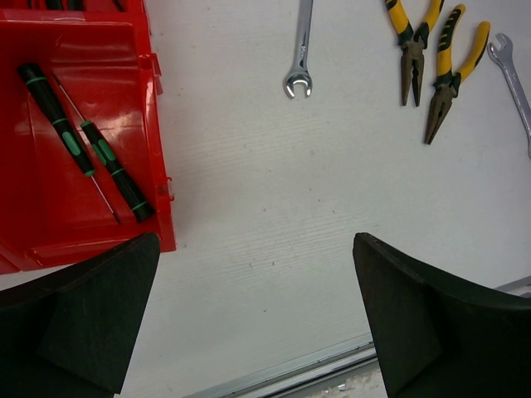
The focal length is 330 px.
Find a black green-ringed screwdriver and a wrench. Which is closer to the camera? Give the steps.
Black green-ringed screwdriver: at (36, 80), depth ≈ 25.5 cm
Wrench: at (502, 55), depth ≈ 39.0 cm
Compare the depths: 25.5 < 39.0
Closer: black green-ringed screwdriver
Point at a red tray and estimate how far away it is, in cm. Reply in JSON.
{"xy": [56, 220], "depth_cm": 27.9}
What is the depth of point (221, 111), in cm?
31.5
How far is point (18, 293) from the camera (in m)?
0.079
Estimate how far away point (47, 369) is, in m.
0.076
